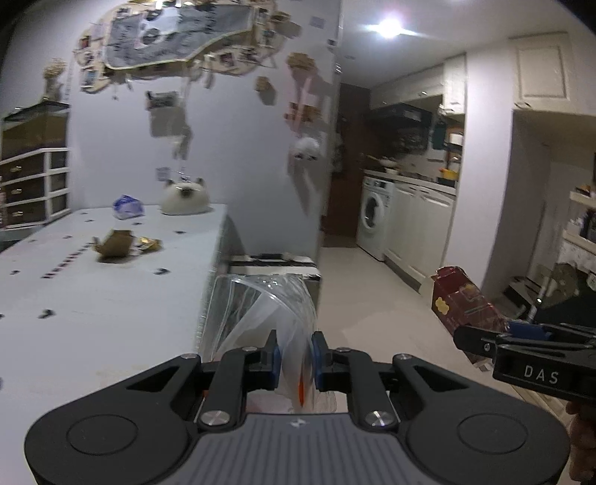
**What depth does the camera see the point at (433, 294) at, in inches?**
8.4 in

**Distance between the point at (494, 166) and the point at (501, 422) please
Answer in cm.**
180.6 cm

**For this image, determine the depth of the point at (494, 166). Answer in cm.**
127.5 cm

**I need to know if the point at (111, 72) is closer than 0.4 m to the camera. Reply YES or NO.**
NO

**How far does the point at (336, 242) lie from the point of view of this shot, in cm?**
329.8 cm

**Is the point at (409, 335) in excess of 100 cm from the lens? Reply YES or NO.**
YES

